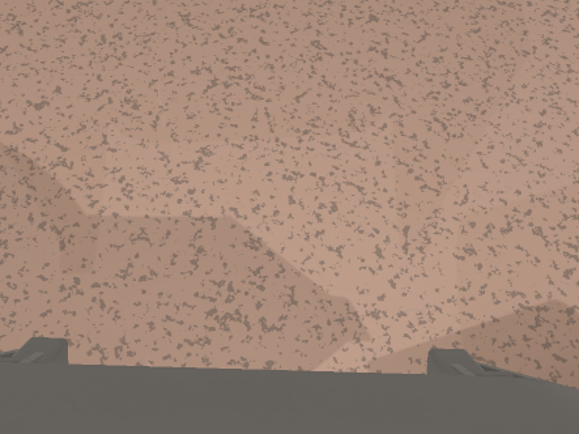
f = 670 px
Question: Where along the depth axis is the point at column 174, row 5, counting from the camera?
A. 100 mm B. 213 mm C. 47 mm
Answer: B. 213 mm

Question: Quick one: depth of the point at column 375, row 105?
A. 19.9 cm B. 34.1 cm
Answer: A. 19.9 cm

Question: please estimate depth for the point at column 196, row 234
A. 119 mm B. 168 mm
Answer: B. 168 mm

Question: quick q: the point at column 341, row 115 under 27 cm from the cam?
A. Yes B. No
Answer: A. Yes

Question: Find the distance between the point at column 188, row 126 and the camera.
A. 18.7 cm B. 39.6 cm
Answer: A. 18.7 cm

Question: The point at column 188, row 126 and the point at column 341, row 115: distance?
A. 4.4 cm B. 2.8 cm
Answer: A. 4.4 cm

